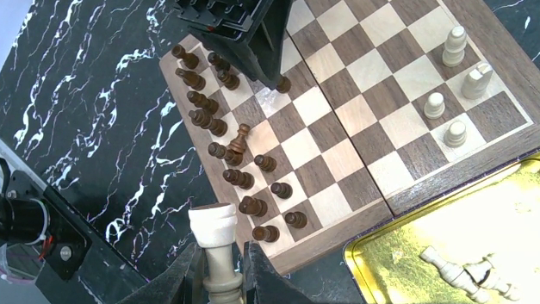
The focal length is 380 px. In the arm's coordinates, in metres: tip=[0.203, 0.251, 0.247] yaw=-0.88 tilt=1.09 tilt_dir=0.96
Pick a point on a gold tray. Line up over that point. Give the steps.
Gold tray: at (480, 213)
Spot straight below the gripper: (222, 251)
Error right in the image ≈ 0.115 m
Error up in the image ≈ 0.034 m
Image right, in the arm's axes = (cos(yaw), sin(yaw)) = (cos(-0.88), sin(-0.88)) = (0.637, -0.771)
Image up, in the arm's axes = (-sin(yaw), cos(yaw)) = (0.771, 0.637)
Move = error right × image right + error up × image up = 0.115 × (0.637, -0.771) + 0.034 × (0.771, 0.637) = (0.099, -0.067) m
Target = tip + move = (0.203, 0.251) + (0.099, -0.067) = (0.302, 0.184) m
Length of the move = √(0.099² + (-0.067)²) = 0.120 m
Lined up before moving (within 0.02 m)? 0.120 ≥ 0.02, so no
